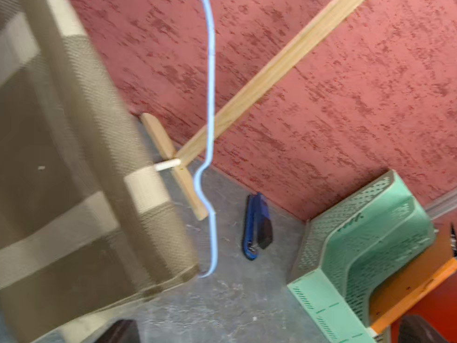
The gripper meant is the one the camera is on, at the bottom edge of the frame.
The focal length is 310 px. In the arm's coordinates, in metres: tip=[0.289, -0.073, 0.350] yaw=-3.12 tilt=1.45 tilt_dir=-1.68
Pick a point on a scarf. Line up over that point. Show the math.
Scarf: pixel (43, 148)
Spot straight below the gripper: below the picture
Error right in the picture: about -0.086 m
Error up in the picture: about 0.169 m
Picture right, in the arm's axes = (cos(yaw), sin(yaw)) = (cos(-3.12), sin(-3.12)) = (-1.000, -0.022)
Picture up, in the arm's axes = (-sin(yaw), cos(yaw)) = (0.022, -1.000)
Move = error right * picture right + error up * picture up = -0.086 * (-1.000, -0.022) + 0.169 * (0.022, -1.000) = (0.090, -0.167) m
New position = tip + move = (0.289, -0.073) + (0.090, -0.167) = (0.379, -0.240) m
Length of the move = sqrt(0.090^2 + (-0.167)^2) = 0.190 m
Already lined up (within 0.02 m)? 0.190 >= 0.02, so no
